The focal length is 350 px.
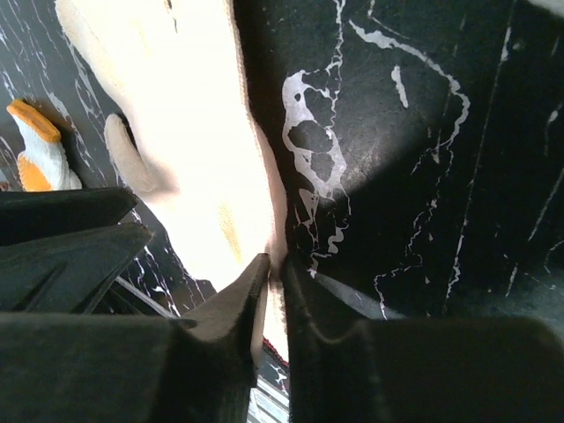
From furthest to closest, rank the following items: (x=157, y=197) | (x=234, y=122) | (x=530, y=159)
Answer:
1. (x=157, y=197)
2. (x=234, y=122)
3. (x=530, y=159)

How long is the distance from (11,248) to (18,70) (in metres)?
0.202

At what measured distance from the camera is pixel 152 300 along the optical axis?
12.66 inches

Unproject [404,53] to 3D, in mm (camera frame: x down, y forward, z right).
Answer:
(-41, 86, 31)

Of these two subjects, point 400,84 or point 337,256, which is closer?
point 400,84

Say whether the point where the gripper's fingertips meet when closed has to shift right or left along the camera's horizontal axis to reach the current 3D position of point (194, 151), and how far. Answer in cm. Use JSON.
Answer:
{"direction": "left", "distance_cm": 3.5}

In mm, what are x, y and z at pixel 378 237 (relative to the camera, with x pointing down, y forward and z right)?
(8, 119, 33)

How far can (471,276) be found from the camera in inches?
4.08

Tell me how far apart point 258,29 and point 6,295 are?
0.465ft

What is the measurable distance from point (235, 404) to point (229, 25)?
4.03 inches

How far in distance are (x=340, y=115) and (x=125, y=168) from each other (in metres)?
0.138

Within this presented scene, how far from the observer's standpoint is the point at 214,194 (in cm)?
15.1

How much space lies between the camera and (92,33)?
157mm

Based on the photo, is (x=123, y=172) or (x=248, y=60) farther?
(x=123, y=172)

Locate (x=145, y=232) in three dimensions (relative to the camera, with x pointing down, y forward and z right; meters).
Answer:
(0.008, 0.162, -0.064)

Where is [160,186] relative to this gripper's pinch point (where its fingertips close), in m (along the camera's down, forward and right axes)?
(-0.035, 0.033, -0.062)

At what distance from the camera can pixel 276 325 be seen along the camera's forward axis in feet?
0.536

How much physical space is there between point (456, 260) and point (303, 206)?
57 millimetres

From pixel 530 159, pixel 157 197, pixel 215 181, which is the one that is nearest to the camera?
pixel 530 159

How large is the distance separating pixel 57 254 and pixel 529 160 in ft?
0.540

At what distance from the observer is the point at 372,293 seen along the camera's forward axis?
134 millimetres

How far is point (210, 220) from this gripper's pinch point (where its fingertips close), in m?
0.038

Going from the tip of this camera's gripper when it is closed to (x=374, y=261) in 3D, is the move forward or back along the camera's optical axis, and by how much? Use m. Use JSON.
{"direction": "back", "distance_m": 0.024}

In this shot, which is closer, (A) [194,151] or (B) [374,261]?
(B) [374,261]

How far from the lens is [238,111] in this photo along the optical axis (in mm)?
120

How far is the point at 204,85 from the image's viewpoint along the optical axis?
0.125 m

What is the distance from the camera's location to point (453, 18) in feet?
0.251
